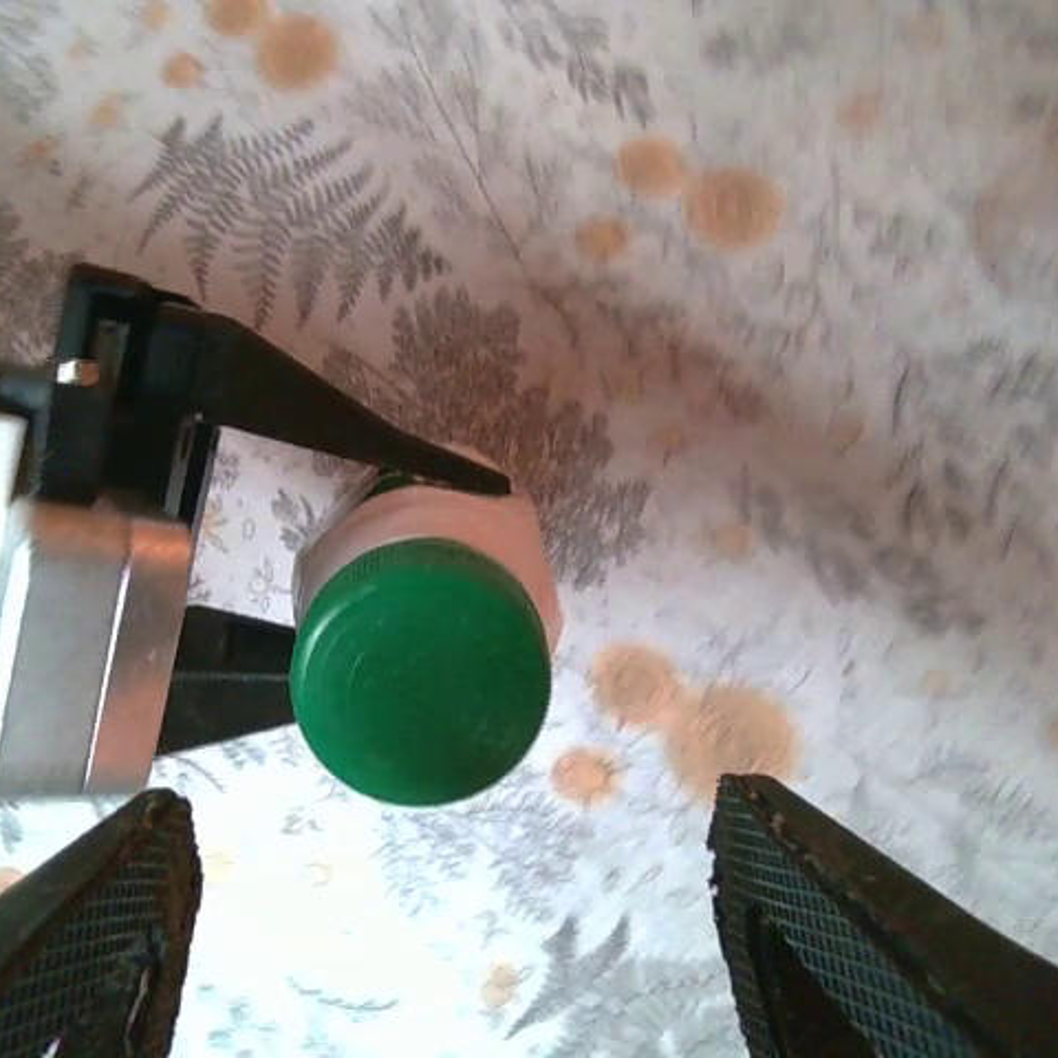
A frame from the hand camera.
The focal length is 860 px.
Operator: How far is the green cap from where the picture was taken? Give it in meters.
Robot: 0.126
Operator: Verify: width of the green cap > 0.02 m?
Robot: Yes.
